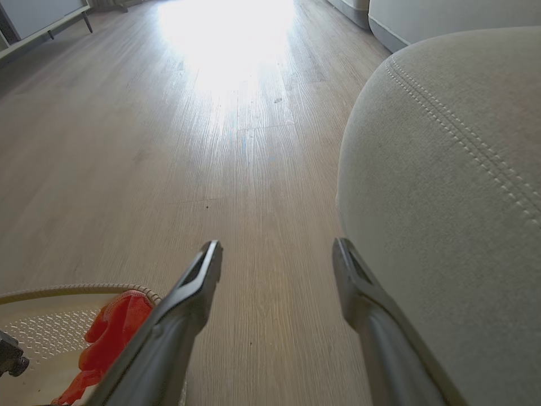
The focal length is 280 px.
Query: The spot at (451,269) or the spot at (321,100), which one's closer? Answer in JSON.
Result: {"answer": "spot at (451,269)"}
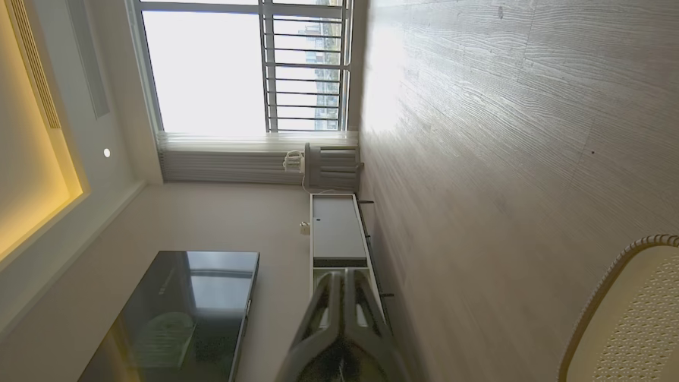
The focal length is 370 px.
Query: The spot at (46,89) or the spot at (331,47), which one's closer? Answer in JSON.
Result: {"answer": "spot at (46,89)"}
